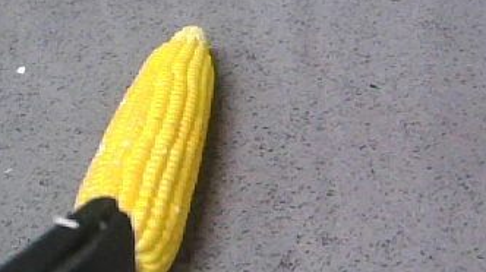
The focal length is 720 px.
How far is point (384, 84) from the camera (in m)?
0.444
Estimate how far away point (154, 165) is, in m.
0.337
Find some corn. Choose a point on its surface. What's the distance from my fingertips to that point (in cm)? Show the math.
Where the fingertips would meet: pixel (363, 243), depth ≈ 11.7 cm
Corn: pixel (147, 161), depth ≈ 33.8 cm
Forward = object depth - fingertip depth = 33.8 - 11.7 = 22.1 cm
Right of the fingertips ≈ -9.6 cm
Down from the fingertips ≈ 2.2 cm
Straight-line distance = sqrt(forward^2 + right^2 + down^2) = sqrt(22.1^2 + (-9.6)^2 + 2.2^2) = 24.2 cm
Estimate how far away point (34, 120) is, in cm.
43.0
